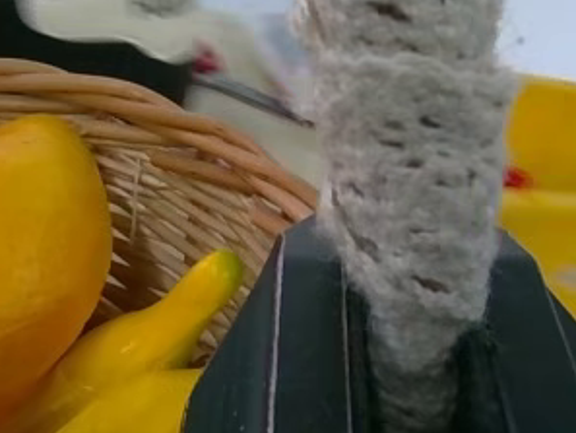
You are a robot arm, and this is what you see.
is the spot at column 74, row 171 more distant from the lens than the spot at column 518, row 375
(yes/no) -> yes
I need to know: is the spot at column 410, row 45 nearer the camera than the spot at column 61, row 173 is? (yes/no) -> yes
Work out which of the spot at column 359, row 65 and the spot at column 146, row 280 is closer to the camera. Reply in plain English. -> The spot at column 359, row 65 is closer to the camera.
What's the range from the camera to the spot at column 384, row 28? Round it. Reply in plain English. -> About 6 cm.
